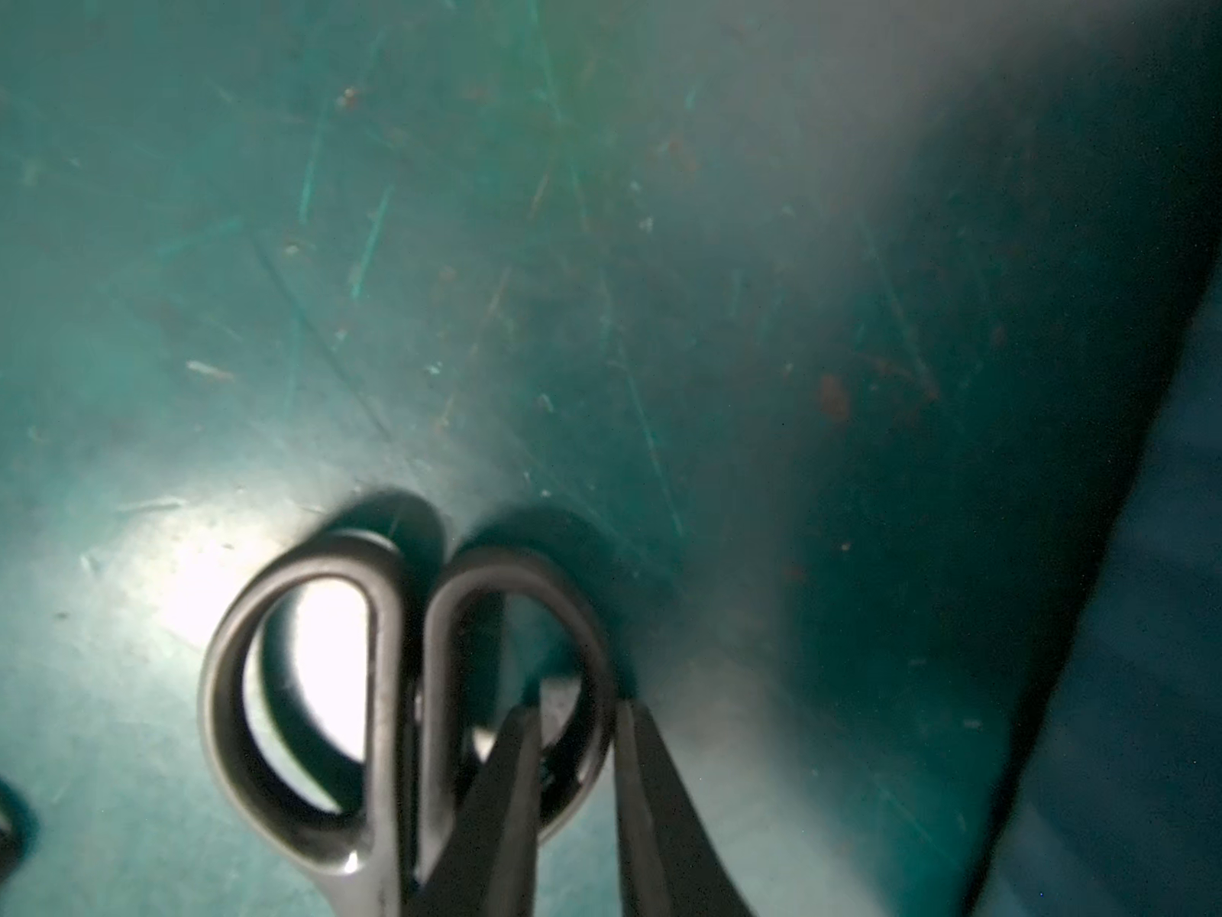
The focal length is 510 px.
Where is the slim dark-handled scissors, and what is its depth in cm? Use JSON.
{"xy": [378, 845], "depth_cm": 8.8}
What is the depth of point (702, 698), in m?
0.10
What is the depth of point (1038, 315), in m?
0.09
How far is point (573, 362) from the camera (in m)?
0.09
